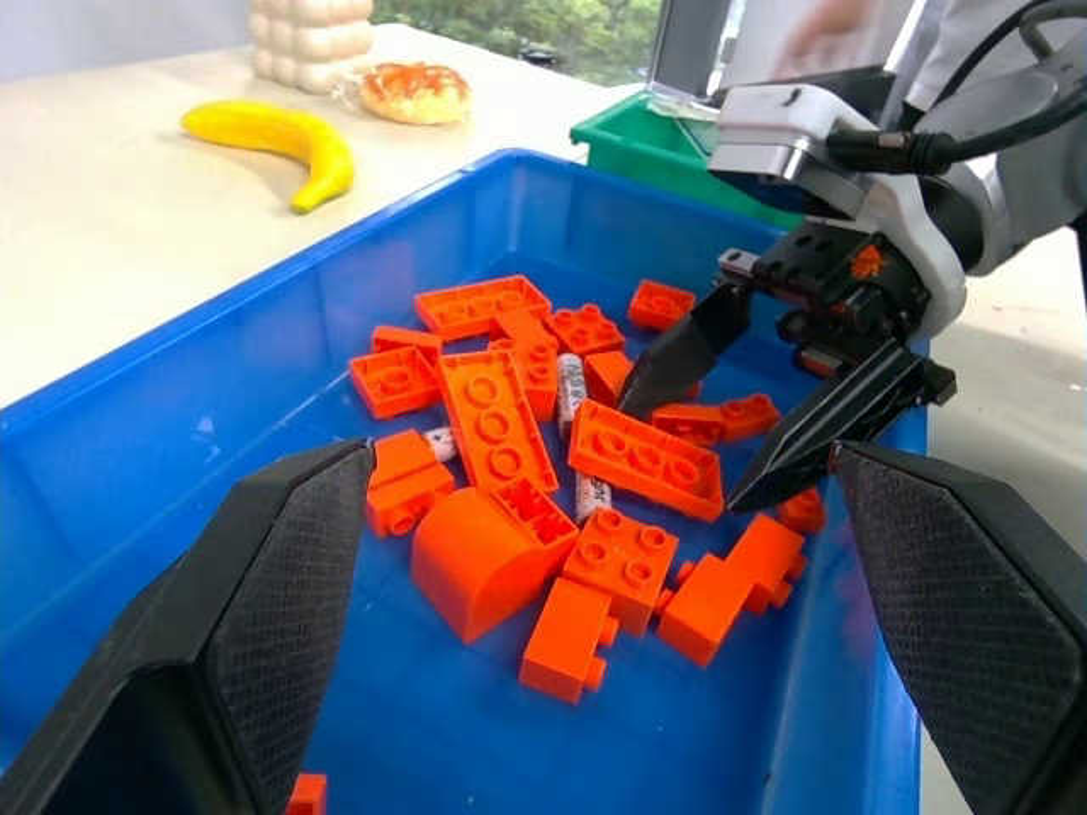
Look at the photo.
Is the banana nearer to the camera than the orange plastic block @ (561, 663), or the other way round? Reply in plain English.
Answer:
Between the banana and the orange plastic block @ (561, 663), the nearer to the camera turns out to be the orange plastic block.
Tell me the actual length of the orange plastic block @ (561, 663). Measure in centimetres. Reply in plain English.
Answer:
Lengthwise, the orange plastic block @ (561, 663) comes in at around 3.2 cm.
Would the orange plastic block @ (561, 663) make it through a 0.8 cm-wide passage? Yes or no?
Answer:
No.
